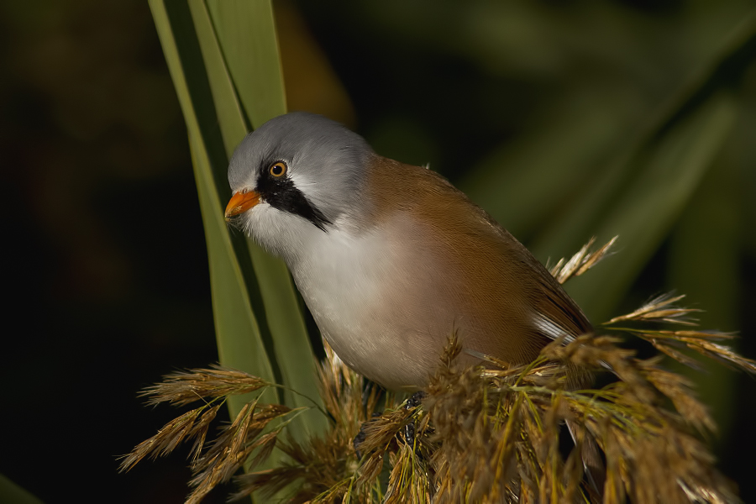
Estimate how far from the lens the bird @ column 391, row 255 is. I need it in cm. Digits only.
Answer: 18.1
